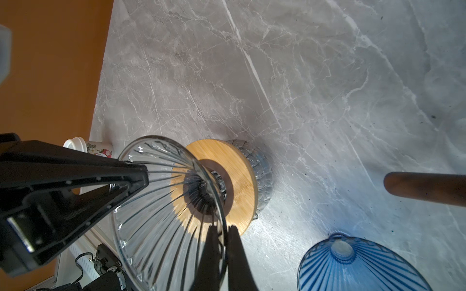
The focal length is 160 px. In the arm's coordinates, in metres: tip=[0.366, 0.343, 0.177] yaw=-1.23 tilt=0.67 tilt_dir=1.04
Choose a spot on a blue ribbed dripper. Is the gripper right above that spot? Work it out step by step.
Blue ribbed dripper: at (358, 264)
Going straight down, the gripper lands at: (254, 203)
Gap right in the picture ≈ 0.093 m
Gap up in the picture ≈ -0.080 m
Picture right, in the arm's axes = (cos(yaw), sin(yaw)) = (cos(-1.23), sin(-1.23)) = (0.334, -0.942)
Picture up, in the arm's axes = (-sin(yaw), cos(yaw)) = (0.942, 0.334)
Move = gap right * picture right + gap up * picture up = 0.093 * (0.334, -0.942) + (-0.080) * (0.942, 0.334) = (-0.044, -0.114) m
New position = tip + move = (0.366, 0.343) + (-0.044, -0.114) = (0.322, 0.229) m
Distance to move = sqrt((-0.044)^2 + (-0.114)^2) = 0.122 m
Lined up (within 0.02 m)? 0.122 >= 0.02, so no
